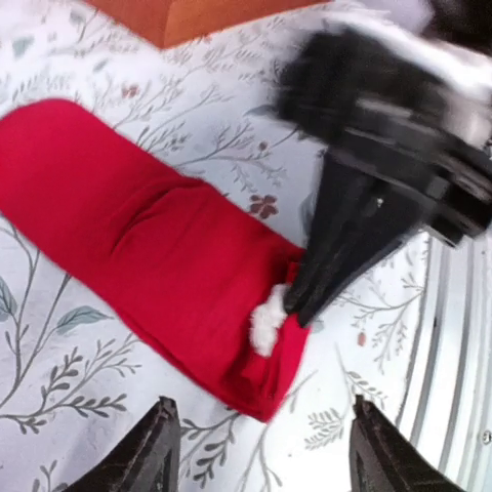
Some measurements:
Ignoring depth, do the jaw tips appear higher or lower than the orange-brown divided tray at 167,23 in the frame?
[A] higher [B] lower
[B]
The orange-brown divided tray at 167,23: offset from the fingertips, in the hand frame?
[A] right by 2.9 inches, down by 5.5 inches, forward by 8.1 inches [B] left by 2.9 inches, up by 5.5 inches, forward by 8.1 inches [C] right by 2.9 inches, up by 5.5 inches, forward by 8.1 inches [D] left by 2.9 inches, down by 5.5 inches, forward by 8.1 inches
[B]
